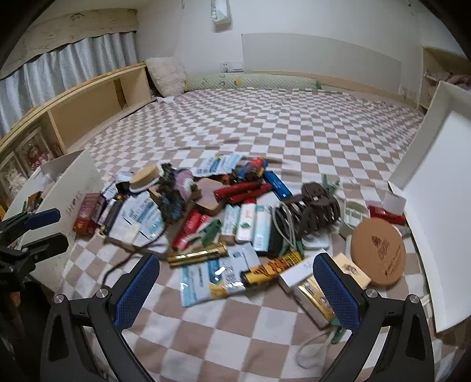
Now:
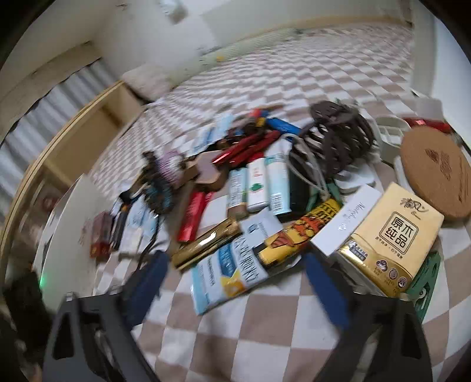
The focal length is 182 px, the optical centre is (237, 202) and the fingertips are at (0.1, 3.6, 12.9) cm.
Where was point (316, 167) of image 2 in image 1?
[292, 227]
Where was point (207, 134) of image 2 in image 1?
[212, 163]
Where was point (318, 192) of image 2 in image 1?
[289, 245]
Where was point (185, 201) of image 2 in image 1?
[185, 216]
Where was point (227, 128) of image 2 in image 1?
[232, 167]
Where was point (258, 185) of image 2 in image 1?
[247, 224]
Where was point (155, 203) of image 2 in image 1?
[167, 213]
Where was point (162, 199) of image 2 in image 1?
[171, 211]
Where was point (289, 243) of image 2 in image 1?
[265, 273]
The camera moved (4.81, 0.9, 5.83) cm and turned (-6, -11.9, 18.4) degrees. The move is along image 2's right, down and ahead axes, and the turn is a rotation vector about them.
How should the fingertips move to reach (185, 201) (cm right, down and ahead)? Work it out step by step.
Match in image 1: (185, 216)
Lens distortion: small
Without the rotation = (185, 216) rotated by (6, 11.9, -18.4) degrees = (227, 206)
Shift in x = 227 - 185 = 42 px
Pixels from centre = 227 - 237 = -10 px
Depth = (focal length × move right - pixels from centre × move ahead) / shift = (182 × 4.81 - (-10) × 5.83) / 42 = (875.42 - (-58.3)) / 42 = 933.72 / 42 = 22.2 cm
Right of the camera = (x - centre x) × depth / focal length = (185 - 237) × 22.2 / 182 = -6.3 cm
Down from the camera = (y - centre y) × depth / focal length = (201 - 202) × 22.2 / 182 = -0.1 cm
From the fingertips = (right, down, depth) - fingertips = (-6.3, -0.1, 22.2) - (0.1, 3.6, 12.9) = (-6.4, -3.7, 9.3) cm
Would the fingertips close on that exact spot? no
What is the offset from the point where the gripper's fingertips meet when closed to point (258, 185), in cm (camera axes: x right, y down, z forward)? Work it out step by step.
Match in image 1: (247, 224)
Lens distortion: small
Without the rotation = (247, 224) rotated by (6, 11.9, -18.4) degrees = (289, 195)
Shift in x = 289 - 258 = 31 px
Pixels from centre = 289 - 237 = 52 px
Depth = (focal length × move right - pixels from centre × move ahead) / shift = (182 × 4.81 - 52 × 5.83) / 31 = (875.42 - 303.16) / 31 = 572.26 / 31 = 18.5 cm
Right of the camera = (x - centre x) × depth / focal length = (258 - 237) × 18.5 / 182 = 2.1 cm
Down from the camera = (y - centre y) × depth / focal length = (185 - 202) × 18.5 / 182 = -1.7 cm
From the fingertips = (right, down, depth) - fingertips = (2.1, -1.7, 18.5) - (0.1, 3.6, 12.9) = (2.0, -5.3, 5.6) cm
Would the fingertips close on that exact spot? no
